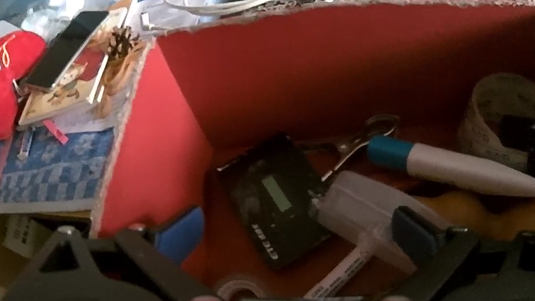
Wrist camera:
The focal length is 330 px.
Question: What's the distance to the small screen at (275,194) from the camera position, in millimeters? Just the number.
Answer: 223

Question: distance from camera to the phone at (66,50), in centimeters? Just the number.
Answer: 37.0

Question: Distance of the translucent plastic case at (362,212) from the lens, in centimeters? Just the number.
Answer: 16.3

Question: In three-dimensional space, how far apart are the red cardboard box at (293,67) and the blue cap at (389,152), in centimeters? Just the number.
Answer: 8.4

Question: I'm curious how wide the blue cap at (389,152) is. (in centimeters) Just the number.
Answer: 2.8

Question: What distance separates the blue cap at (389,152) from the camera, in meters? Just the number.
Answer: 0.212

